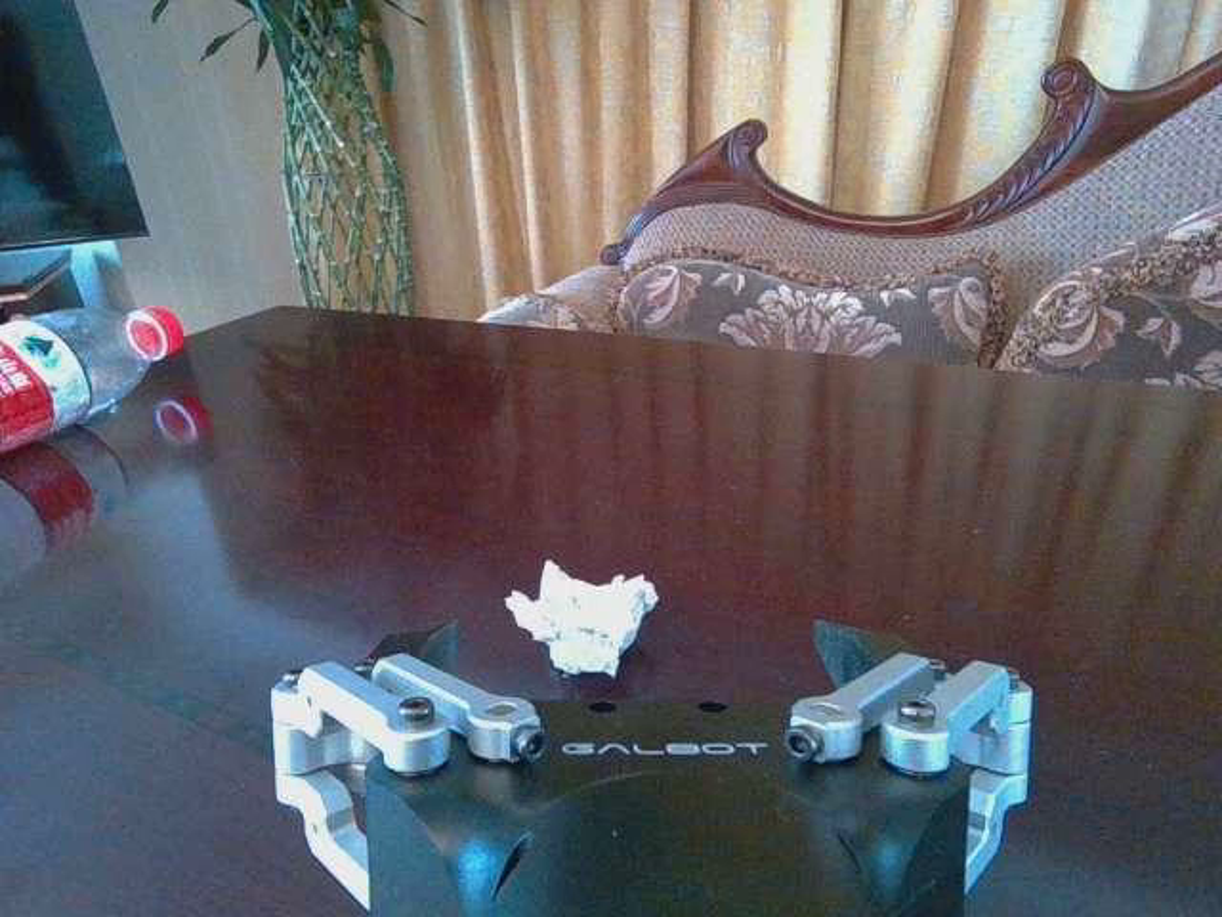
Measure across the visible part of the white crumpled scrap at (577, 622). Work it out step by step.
Actual size ≈ 2.7 cm
Edge pixels: (569, 672), (584, 582)
Apparent size = sqrt((584 - 569)^2 + (672 - 582)^2) = 91 px
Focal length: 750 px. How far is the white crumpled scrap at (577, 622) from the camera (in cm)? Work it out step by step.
Distance from the camera = focal length * actual size / apparent size = 750 * 2.7 / 91 = 22.3 cm
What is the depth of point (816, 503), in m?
0.308
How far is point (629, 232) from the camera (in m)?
1.732
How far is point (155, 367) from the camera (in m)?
0.536
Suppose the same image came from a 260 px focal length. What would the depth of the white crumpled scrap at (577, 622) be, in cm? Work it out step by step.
Distance from the camera = focal length * actual size / apparent size = 260 * 2.7 / 91 = 7.7 cm
